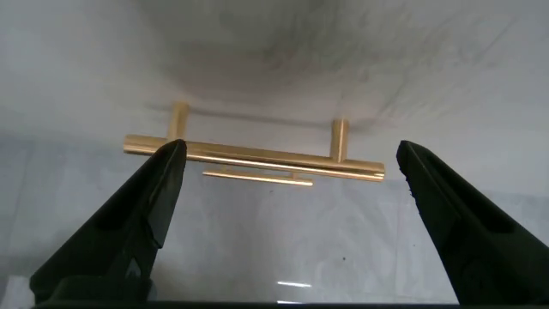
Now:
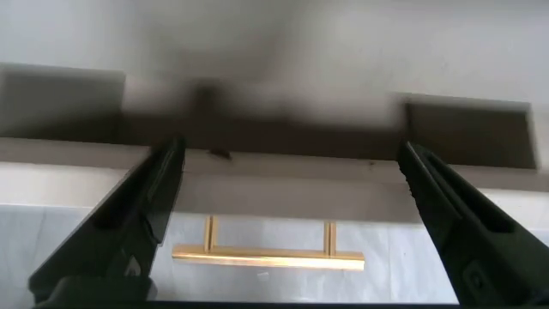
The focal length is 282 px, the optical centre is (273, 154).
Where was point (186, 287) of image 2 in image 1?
[174, 263]
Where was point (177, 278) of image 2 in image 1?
[164, 252]
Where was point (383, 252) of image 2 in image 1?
[390, 241]
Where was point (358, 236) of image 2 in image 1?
[365, 222]
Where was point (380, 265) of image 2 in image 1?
[386, 255]
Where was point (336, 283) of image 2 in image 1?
[336, 270]
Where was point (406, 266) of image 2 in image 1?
[414, 258]
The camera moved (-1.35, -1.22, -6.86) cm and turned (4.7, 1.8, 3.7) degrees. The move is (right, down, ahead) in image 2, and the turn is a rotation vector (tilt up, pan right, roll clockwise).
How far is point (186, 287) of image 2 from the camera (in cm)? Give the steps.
Match in image 1: (174, 263)
Lens distortion: small
Without the rotation = (174, 263) rotated by (-4.7, -1.8, -3.7) degrees = (168, 299)
Shift in x = 168 − 186 = -18 px
Pixels from centre = 168 − 273 = -105 px
Depth = (focal length × move right − pixels from centre × move ahead) ÷ shift = (282 × (-1.35) − (-105) × (-6.86)) ÷ (-18) = (-380.7 − 720.3) ÷ (-18) = -1101 ÷ (-18) = 61.2 cm
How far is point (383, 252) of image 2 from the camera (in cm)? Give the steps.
Match in image 1: (390, 241)
Lens distortion: small
Without the rotation = (390, 241) rotated by (-4.7, -1.8, -3.7) degrees = (389, 258)
Shift in x = 389 − 383 = 6 px, too small to triangulate
Depth by eye ≈ 66.5 cm
